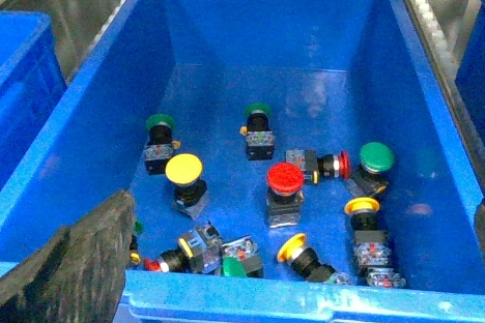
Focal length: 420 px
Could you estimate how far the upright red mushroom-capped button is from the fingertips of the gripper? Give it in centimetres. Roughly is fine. roughly 34 cm
